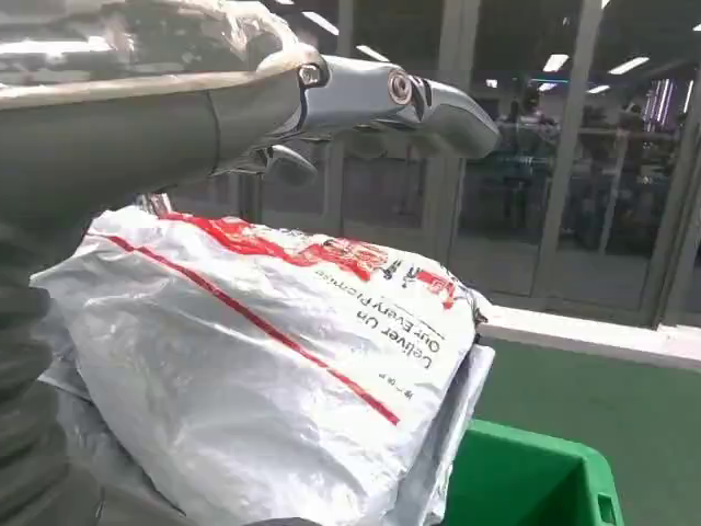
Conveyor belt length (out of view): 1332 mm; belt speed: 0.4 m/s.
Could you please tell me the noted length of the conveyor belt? The conveyor belt's noted length is 1332 mm.
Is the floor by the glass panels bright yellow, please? No, the floor there is green.
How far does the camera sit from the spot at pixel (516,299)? roughly 3.10 metres
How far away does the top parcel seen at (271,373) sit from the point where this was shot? roughly 0.22 metres
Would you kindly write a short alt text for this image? Robotic hand beside a white plastic parcel
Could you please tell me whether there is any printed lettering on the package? Yes, there is.
